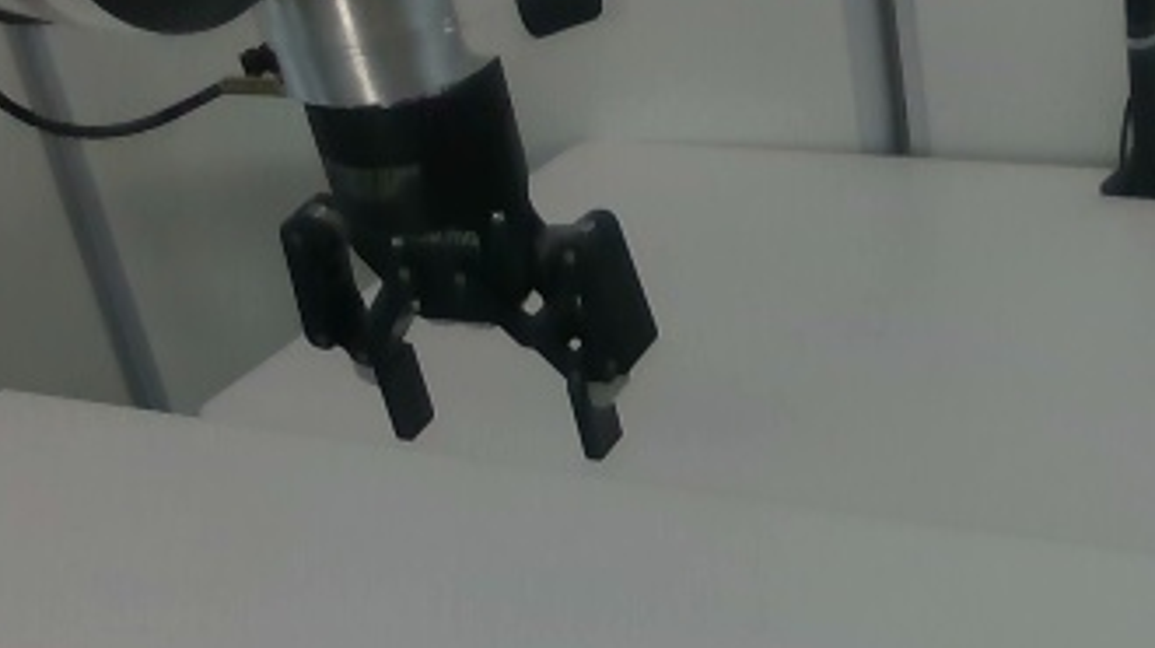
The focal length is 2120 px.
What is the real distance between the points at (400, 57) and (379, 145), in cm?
3.8
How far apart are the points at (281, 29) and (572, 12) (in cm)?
10.4
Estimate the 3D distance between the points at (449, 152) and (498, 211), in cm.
3.3
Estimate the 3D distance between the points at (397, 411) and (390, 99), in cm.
16.2
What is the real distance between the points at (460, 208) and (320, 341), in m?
0.12
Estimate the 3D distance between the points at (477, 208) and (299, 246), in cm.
9.9
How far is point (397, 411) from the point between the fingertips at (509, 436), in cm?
4.8
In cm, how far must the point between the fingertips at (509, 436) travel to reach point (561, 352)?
7.1
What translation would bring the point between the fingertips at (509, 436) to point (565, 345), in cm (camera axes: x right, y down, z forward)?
3.2, -3.0, -6.0
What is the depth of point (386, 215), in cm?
79.2
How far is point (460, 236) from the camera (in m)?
0.82
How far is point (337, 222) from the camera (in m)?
0.85
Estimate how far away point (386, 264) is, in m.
0.84
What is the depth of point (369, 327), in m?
0.87
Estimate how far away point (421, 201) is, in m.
0.79
